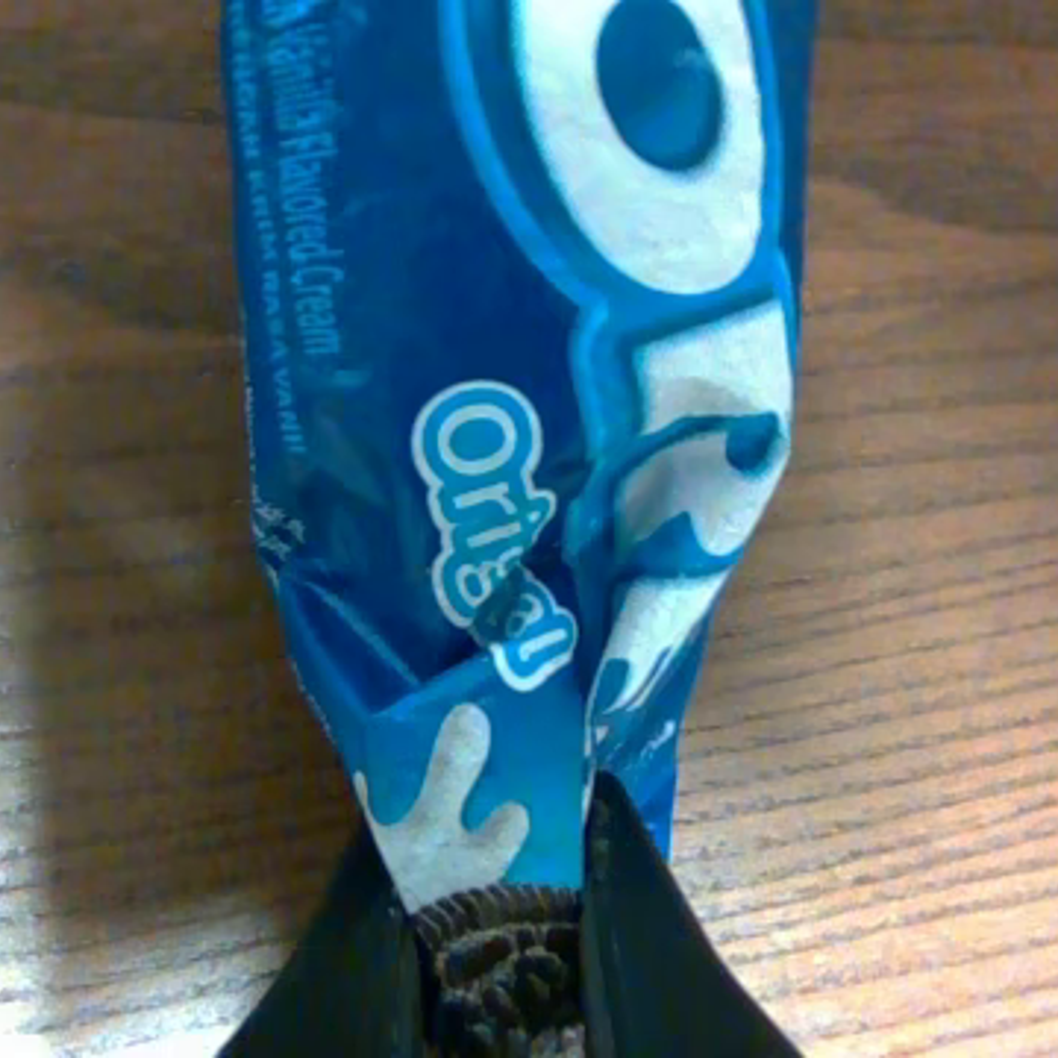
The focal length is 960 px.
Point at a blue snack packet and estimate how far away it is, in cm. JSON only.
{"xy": [521, 160], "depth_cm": 6.1}
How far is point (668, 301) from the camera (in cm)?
6.6
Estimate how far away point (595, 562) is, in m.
0.069
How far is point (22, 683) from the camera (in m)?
0.096
